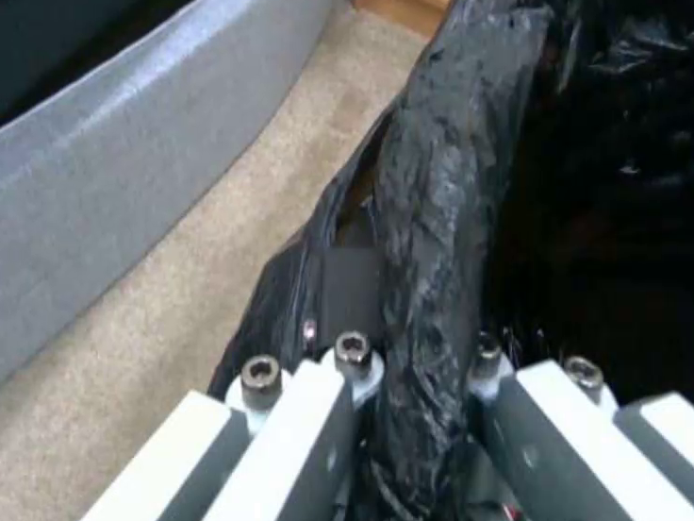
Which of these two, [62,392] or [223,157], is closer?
[62,392]

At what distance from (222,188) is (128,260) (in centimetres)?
14.7

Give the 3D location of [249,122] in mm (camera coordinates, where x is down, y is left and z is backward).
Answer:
(-150, 140, -659)

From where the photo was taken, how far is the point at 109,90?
0.457m

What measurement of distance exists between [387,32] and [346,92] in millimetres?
172

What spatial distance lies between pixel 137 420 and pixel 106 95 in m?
0.251

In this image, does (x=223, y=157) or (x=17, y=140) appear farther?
(x=223, y=157)

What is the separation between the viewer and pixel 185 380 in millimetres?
509

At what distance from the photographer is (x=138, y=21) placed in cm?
48.9

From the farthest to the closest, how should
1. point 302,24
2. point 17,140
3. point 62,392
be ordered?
point 302,24
point 62,392
point 17,140

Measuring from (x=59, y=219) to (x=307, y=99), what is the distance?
0.412 metres

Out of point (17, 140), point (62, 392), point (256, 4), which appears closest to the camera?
point (17, 140)

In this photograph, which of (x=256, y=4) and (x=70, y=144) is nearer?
(x=70, y=144)

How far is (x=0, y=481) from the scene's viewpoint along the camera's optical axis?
44.1cm

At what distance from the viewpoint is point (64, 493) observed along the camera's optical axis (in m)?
0.443

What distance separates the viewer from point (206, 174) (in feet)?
2.027

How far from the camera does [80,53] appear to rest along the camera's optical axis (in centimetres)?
44.4

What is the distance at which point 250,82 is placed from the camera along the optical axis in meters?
0.631

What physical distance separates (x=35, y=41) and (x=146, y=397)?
0.922 feet

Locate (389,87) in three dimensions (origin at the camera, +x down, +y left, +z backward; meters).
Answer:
(-0.227, -0.075, -0.797)

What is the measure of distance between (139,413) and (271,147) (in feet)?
1.119

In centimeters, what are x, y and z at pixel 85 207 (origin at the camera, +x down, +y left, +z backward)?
(-4.2, 27.0, -47.1)

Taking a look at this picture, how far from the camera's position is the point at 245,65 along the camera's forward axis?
60.7 cm
